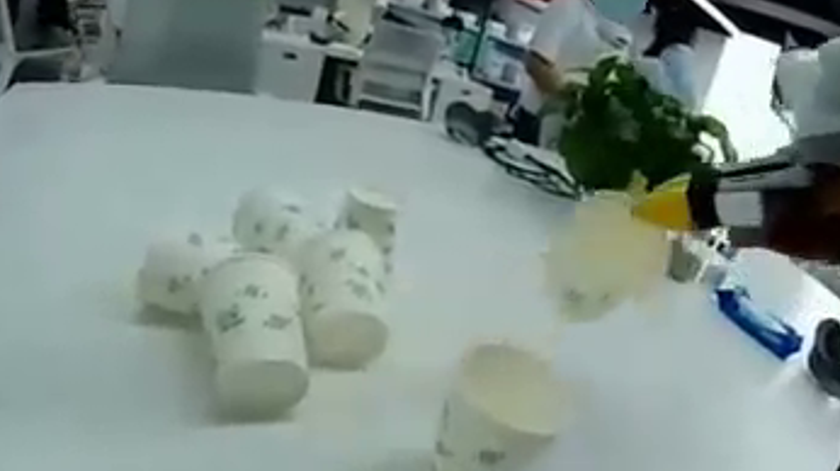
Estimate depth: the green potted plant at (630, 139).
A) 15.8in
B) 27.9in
B
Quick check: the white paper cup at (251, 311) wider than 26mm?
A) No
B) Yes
B
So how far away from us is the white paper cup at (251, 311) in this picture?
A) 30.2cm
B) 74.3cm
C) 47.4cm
A
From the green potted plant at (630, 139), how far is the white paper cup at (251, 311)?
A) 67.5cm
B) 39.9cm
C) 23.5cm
A
